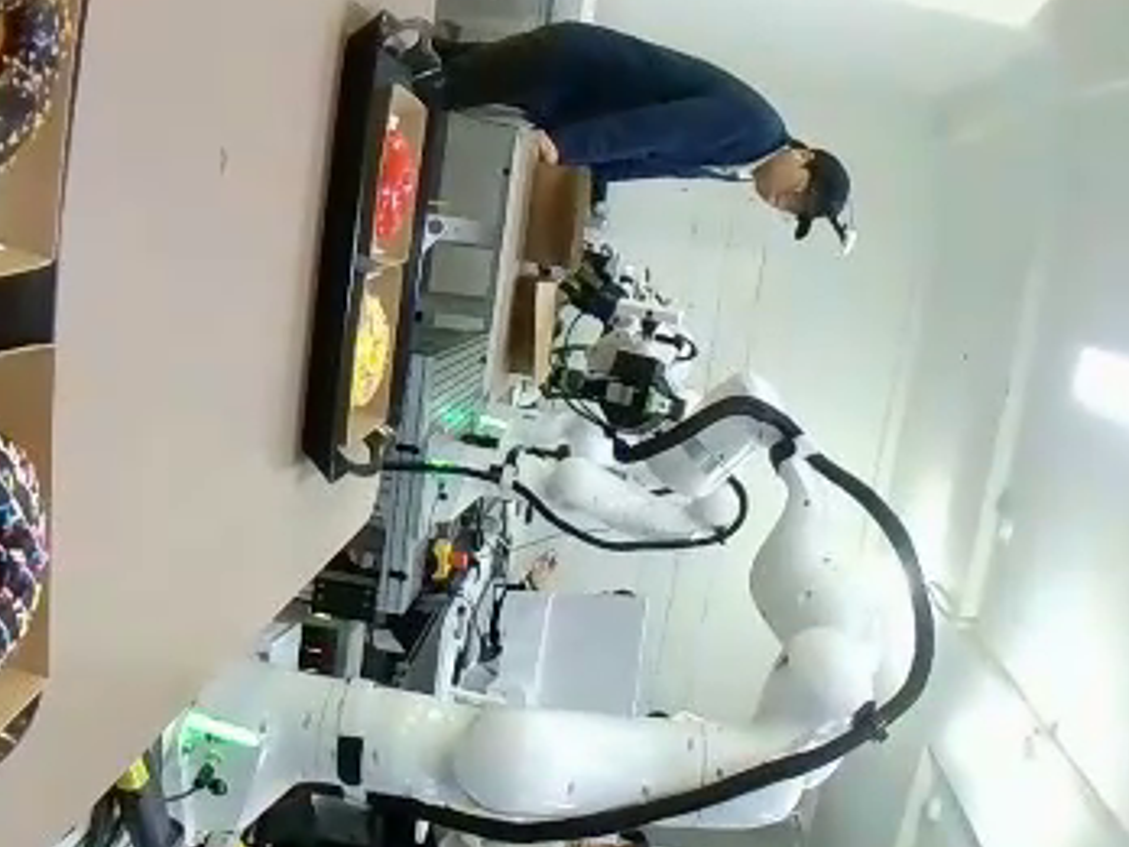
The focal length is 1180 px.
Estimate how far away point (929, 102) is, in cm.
433.1
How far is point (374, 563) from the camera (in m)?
2.68
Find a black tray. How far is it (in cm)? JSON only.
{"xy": [390, 53], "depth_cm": 88.5}
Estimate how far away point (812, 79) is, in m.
4.40
